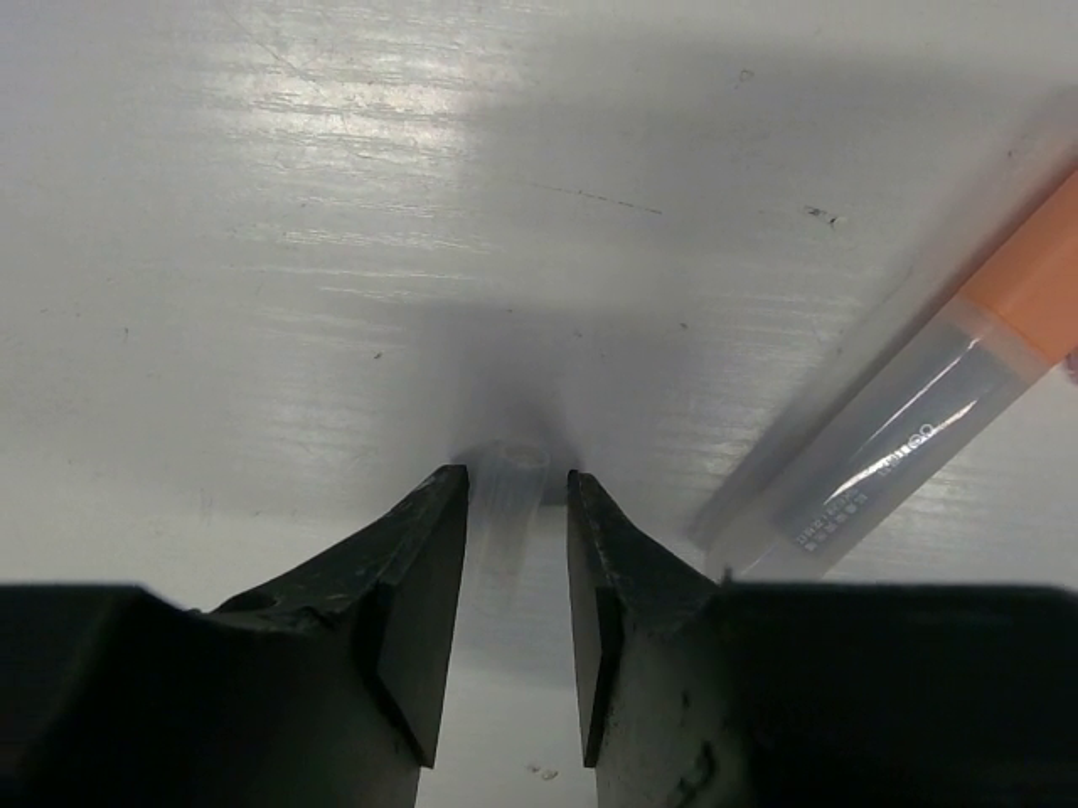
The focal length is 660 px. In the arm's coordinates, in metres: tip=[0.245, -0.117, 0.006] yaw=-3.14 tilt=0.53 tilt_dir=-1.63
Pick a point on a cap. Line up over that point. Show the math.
Cap: pixel (1028, 285)
Going straight down, the gripper lands at: (512, 483)
Error right in the picture ≈ 0.094 m
Error up in the picture ≈ 0.048 m
Picture right, in the arm's axes = (cos(yaw), sin(yaw)) = (cos(-3.14), sin(-3.14)) = (-1.000, -0.002)
Picture up, in the arm's axes = (-sin(yaw), cos(yaw)) = (0.002, -1.000)
Move = error right × picture right + error up × picture up = 0.094 × (-1.000, -0.002) + 0.048 × (0.002, -1.000) = (-0.094, -0.048) m
New position = tip + move = (0.245, -0.117) + (-0.094, -0.048) = (0.151, -0.165) m
Distance to move = √((-0.094)² + (-0.048)²) = 0.106 m
Lined up before the move (within 0.02 m)? 0.106 ≥ 0.02, so no
